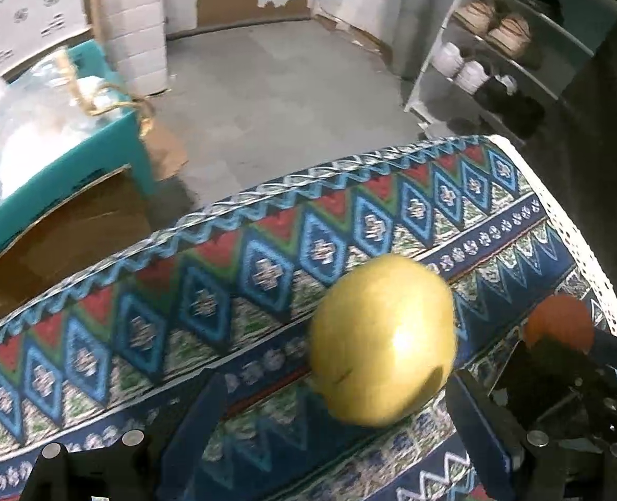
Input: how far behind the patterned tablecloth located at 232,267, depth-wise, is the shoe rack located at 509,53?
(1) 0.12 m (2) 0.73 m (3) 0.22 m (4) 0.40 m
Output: 4
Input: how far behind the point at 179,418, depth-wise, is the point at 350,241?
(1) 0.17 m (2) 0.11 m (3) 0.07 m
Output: 2
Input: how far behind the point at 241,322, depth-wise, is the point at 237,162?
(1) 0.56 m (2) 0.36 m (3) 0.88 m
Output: 1
